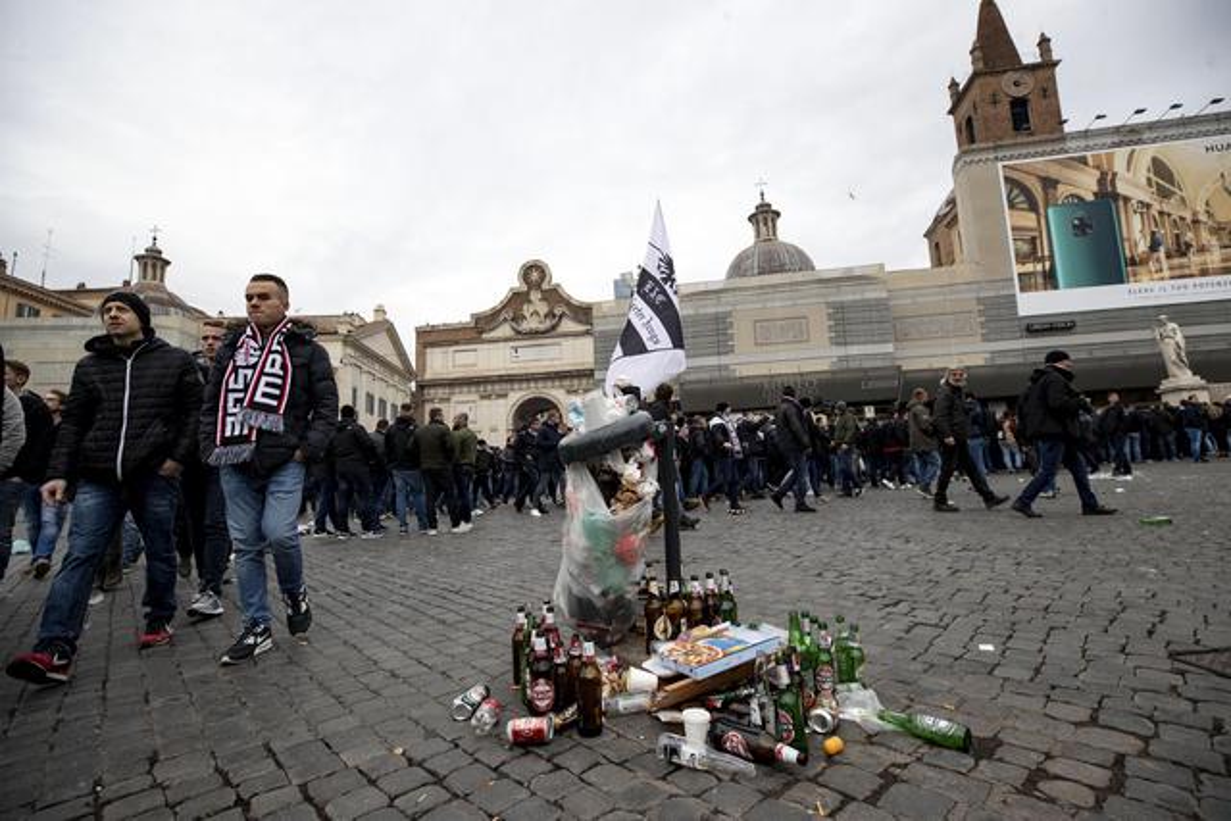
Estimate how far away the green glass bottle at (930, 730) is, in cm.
222.5
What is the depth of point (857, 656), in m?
2.668
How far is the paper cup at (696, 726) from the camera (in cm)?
221.5
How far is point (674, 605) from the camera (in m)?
3.235
